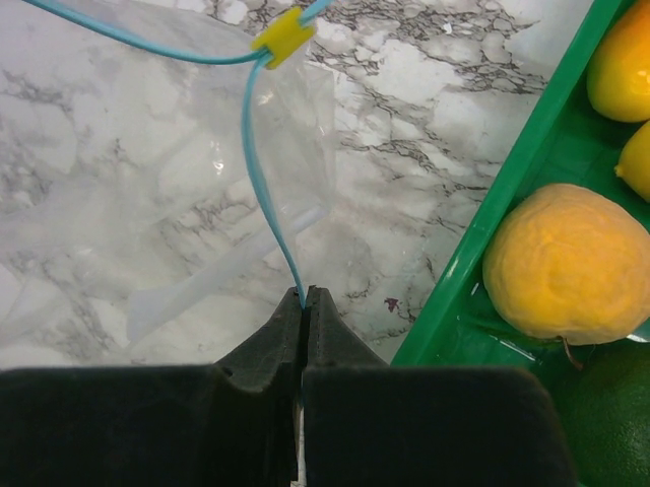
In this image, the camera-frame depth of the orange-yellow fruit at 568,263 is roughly 17.1cm.
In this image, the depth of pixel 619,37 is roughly 20.5cm.
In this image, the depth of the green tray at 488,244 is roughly 19.7cm.
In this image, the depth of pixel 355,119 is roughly 28.6cm.
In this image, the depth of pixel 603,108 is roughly 21.4cm.
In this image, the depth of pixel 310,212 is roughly 28.5cm.
